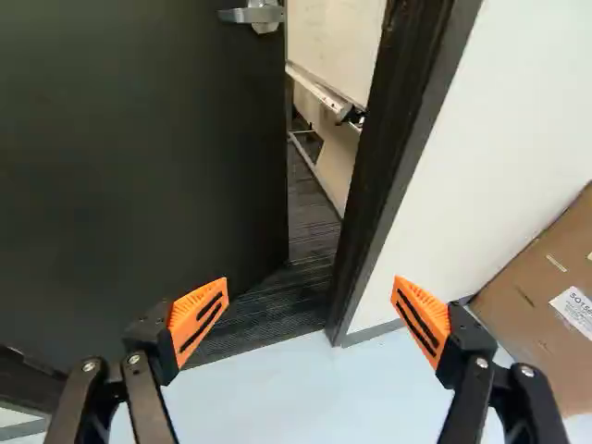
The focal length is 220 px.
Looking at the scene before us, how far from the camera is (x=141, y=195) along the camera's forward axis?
21.54 inches

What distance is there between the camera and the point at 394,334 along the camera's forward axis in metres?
0.958

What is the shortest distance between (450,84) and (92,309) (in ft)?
3.095

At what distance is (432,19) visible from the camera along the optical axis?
0.245 metres

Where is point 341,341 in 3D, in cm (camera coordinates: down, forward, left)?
(44.5, 88.8, -15.4)

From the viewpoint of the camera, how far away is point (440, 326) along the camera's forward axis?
0.120 m

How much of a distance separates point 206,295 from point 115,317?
764 millimetres

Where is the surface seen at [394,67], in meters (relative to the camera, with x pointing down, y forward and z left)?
(-0.232, 0.308, -0.128)

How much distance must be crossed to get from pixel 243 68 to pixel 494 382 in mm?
708

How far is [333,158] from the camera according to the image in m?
1.623

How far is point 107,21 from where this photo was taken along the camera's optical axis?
0.360 metres

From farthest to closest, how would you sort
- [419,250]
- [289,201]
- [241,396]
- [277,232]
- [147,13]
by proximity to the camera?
[289,201]
[277,232]
[241,396]
[419,250]
[147,13]

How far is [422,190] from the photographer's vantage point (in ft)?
1.370

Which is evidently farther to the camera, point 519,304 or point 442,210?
point 519,304

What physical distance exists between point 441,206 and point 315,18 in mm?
1383

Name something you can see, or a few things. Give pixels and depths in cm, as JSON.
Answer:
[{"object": "handle", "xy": [251, 16], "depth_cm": 44.8}]

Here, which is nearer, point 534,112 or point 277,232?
point 534,112

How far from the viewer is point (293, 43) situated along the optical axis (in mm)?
1631
